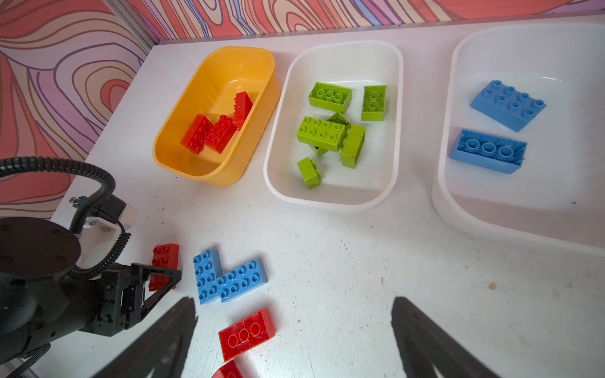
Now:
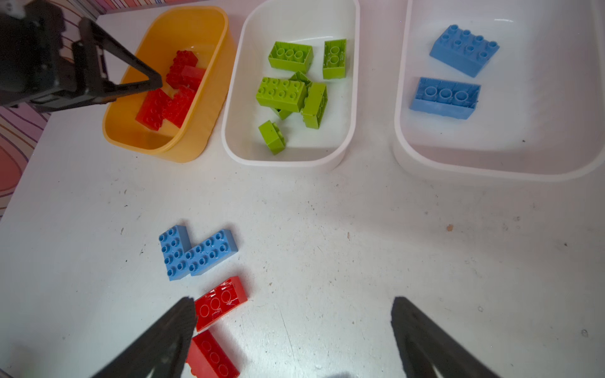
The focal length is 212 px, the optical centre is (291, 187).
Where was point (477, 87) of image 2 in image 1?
[523, 144]
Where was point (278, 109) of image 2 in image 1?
[316, 146]
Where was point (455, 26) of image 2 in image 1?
[498, 82]
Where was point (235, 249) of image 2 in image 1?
[266, 279]
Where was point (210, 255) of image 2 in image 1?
[242, 284]
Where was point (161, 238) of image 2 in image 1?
[195, 260]
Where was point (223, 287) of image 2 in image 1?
[252, 319]
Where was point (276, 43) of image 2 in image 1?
[317, 84]
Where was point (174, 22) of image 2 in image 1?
[223, 59]
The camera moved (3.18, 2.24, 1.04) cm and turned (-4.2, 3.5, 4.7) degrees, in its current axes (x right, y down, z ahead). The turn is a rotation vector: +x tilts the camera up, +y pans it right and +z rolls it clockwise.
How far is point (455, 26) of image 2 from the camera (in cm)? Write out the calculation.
Match in image 1: (498, 82)
Lens distortion: small, but non-square pixels can throw off triangulation
Depth ≈ 27.0 cm
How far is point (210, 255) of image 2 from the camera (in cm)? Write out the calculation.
Match in image 1: (242, 284)
Lens distortion: small, but non-square pixels can throw off triangulation
Depth ≈ 27.5 cm
